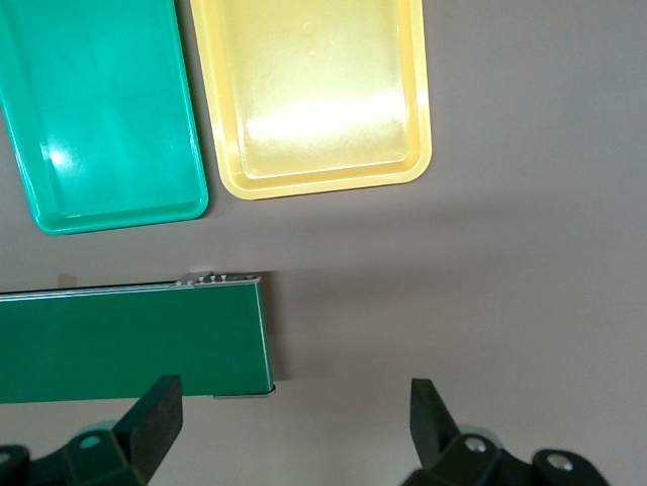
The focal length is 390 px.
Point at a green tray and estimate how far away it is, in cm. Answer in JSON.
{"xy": [95, 100], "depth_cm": 51.6}
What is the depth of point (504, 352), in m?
0.54
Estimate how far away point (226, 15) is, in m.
0.48
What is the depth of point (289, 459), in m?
0.61
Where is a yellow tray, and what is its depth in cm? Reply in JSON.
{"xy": [315, 83], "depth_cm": 48.9}
